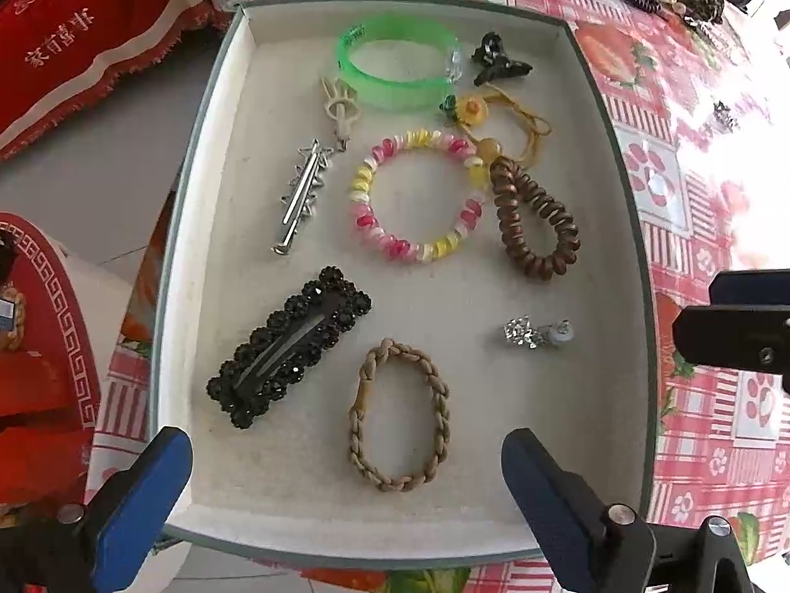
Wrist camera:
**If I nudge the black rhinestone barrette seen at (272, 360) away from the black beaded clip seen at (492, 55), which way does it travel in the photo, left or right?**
left

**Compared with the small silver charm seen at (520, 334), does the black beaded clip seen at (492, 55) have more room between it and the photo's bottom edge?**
yes

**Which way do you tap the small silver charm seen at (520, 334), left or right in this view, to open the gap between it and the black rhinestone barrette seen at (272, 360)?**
right

